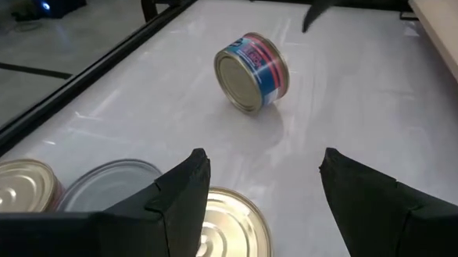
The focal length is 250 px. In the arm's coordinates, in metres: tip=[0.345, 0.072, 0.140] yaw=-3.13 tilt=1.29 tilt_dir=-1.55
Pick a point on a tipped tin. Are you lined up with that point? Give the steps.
Tipped tin: at (252, 71)
Spot straight below the gripper: (262, 252)
Gap right in the picture ~ -0.001 m
Gap up in the picture ~ 0.153 m
Picture right, in the arm's axes = (cos(yaw), sin(yaw)) = (cos(-3.13), sin(-3.13)) = (-1.000, -0.012)
Picture up, in the arm's axes = (-sin(yaw), cos(yaw)) = (0.012, -1.000)
Move = gap right * picture right + gap up * picture up = -0.001 * (-1.000, -0.012) + 0.153 * (0.012, -1.000) = (0.003, -0.153) m
New position = tip + move = (0.345, 0.072) + (0.003, -0.153) = (0.348, -0.081) m
Length of the move = sqrt(0.003**2 + (-0.153)**2) = 0.153 m
Lined up (within 0.02 m)? 0.153 >= 0.02, so no
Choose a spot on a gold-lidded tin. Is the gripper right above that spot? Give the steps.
Gold-lidded tin: at (233, 225)
Spot straight below the gripper: (262, 252)
Gap right in the picture ~ -0.019 m
Gap up in the picture ~ 0.017 m
Picture right, in the arm's axes = (cos(yaw), sin(yaw)) = (cos(-3.13), sin(-3.13)) = (-1.000, -0.012)
Picture up, in the arm's axes = (-sin(yaw), cos(yaw)) = (0.012, -1.000)
Move = gap right * picture right + gap up * picture up = -0.019 * (-1.000, -0.012) + 0.017 * (0.012, -1.000) = (0.019, -0.017) m
New position = tip + move = (0.345, 0.072) + (0.019, -0.017) = (0.364, 0.055) m
Length of the move = sqrt(0.019**2 + (-0.017)**2) = 0.025 m
Lined up (within 0.02 m)? 0.025 >= 0.02, so no
